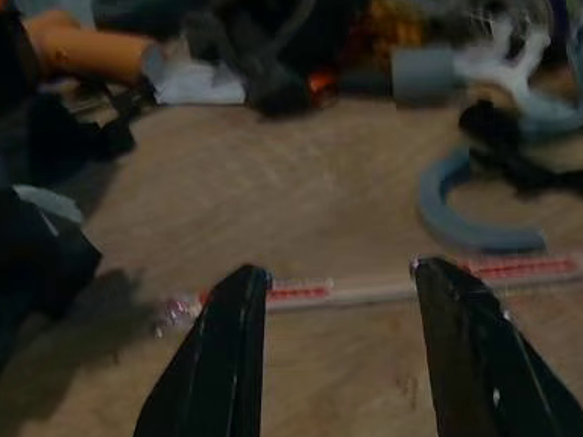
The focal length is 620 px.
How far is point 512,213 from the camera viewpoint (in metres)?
0.252

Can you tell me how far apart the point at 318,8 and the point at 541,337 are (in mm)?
195

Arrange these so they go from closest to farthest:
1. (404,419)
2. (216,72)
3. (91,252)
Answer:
(404,419)
(91,252)
(216,72)

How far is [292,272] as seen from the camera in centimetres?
24.3

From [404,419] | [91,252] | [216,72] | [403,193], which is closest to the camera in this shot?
[404,419]

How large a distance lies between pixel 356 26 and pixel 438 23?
48 mm

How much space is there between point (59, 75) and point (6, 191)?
26.6 cm

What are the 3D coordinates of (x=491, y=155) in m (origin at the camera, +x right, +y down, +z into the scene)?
(0.089, -0.029, 0.273)

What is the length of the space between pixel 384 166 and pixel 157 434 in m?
0.231

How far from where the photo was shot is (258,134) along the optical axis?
328mm

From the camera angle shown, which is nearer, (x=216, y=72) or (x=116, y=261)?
(x=116, y=261)

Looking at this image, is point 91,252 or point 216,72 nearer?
point 91,252

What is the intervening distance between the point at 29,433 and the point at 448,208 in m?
0.173

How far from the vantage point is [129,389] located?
211 mm

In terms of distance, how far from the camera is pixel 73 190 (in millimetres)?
311

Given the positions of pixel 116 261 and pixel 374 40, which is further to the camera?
pixel 374 40

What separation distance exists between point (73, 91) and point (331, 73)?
6.95 inches

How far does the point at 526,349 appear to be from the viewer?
0.269 feet

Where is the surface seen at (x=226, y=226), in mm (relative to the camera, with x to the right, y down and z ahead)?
(-28, 3, 271)

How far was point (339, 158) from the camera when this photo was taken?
0.983 feet

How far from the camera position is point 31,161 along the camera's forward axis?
0.264 m

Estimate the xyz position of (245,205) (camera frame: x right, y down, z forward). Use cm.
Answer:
(-2.1, -0.7, 28.1)

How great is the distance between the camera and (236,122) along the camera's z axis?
1.119 ft
